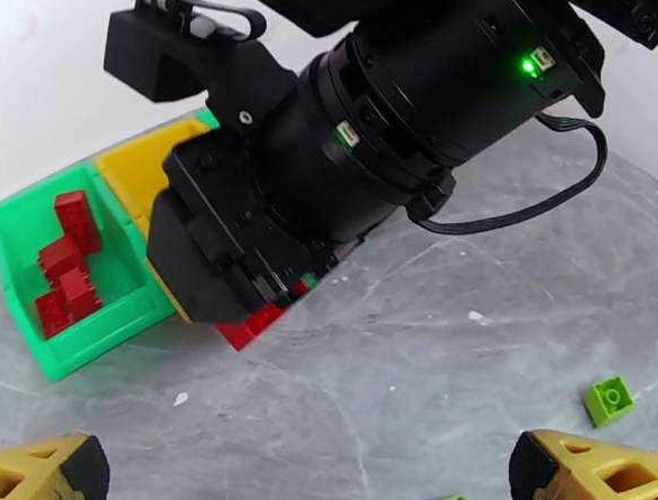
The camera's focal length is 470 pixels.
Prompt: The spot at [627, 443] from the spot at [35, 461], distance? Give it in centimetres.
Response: 38.7 cm.

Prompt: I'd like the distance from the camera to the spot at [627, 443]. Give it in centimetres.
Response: 29.1 cm.

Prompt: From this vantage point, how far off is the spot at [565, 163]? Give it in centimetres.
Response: 57.4 cm.

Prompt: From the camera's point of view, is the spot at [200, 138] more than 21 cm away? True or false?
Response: False.

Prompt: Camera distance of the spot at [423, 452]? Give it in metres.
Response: 0.301 m.

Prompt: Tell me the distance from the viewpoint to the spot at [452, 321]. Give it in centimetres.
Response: 38.5 cm.

